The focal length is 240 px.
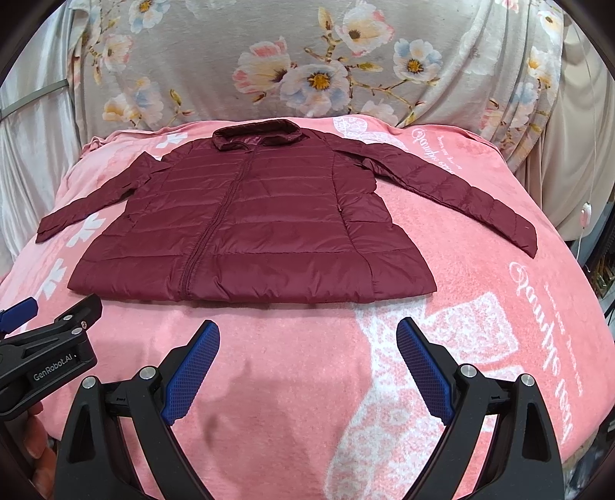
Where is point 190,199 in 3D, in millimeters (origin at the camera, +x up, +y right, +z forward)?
(101, -203, 364)

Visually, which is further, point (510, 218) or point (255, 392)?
point (510, 218)

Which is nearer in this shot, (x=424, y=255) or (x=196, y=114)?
(x=424, y=255)

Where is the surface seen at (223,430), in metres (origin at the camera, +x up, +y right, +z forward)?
(-0.144, -0.072, 0.151)

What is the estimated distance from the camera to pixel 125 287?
221 millimetres

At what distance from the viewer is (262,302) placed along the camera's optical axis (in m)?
0.24

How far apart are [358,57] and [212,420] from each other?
0.83 meters

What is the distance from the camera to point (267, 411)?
16.7 cm

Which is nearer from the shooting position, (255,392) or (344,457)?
(344,457)

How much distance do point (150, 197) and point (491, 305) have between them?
1.954 feet

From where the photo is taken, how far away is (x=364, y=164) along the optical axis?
1.440 ft

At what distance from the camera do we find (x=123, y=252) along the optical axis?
0.26 meters

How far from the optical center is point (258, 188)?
376 millimetres

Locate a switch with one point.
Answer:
(585,215)

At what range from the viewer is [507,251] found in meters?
0.30

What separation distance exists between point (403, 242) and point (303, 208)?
0.14 meters

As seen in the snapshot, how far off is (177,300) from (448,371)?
9.74 inches

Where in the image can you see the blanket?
(519, 308)

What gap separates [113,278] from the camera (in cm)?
22.5
